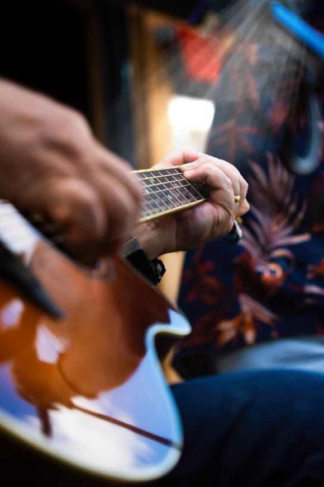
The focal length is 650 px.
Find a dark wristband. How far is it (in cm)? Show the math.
Pixel: (142, 261)
Endpoints: (123, 243), (161, 278)
Apparent span = √((161 − 123)² + (278 − 243)²) = 52 px
Physical span ≈ 6.0 cm
Depth = focal length × physical span / apparent span = 650 × 6.0 / 52 = 75.0 cm
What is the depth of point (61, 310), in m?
0.59
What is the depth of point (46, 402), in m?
0.55
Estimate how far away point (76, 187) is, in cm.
51.3
